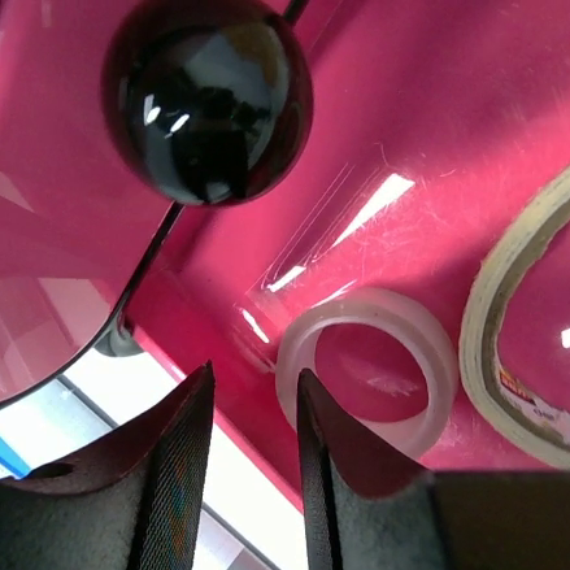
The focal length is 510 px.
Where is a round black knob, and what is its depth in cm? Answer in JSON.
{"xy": [207, 91], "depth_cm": 6.8}
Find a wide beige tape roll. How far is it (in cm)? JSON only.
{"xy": [568, 440], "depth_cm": 12.2}
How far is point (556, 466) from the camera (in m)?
0.121
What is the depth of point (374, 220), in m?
0.147
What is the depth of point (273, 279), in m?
0.166
